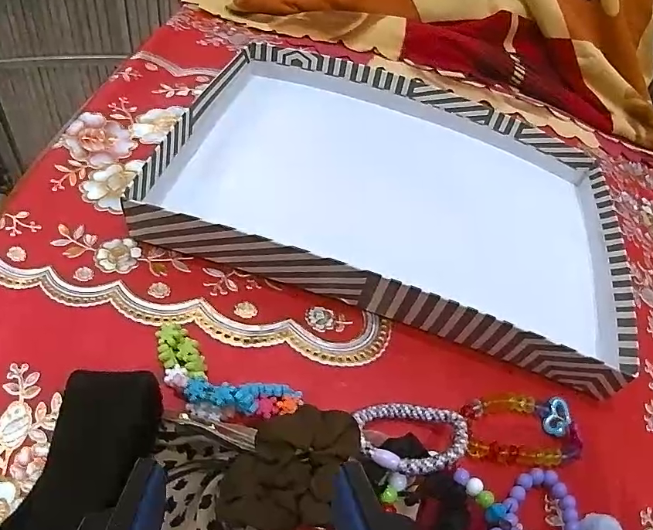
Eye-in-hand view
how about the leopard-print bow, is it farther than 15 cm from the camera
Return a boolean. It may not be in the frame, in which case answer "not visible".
True
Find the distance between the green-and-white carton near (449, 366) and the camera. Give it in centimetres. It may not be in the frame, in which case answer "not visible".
not visible
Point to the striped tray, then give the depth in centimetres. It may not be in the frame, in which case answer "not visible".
(328, 276), 25.7 cm
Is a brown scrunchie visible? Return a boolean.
True
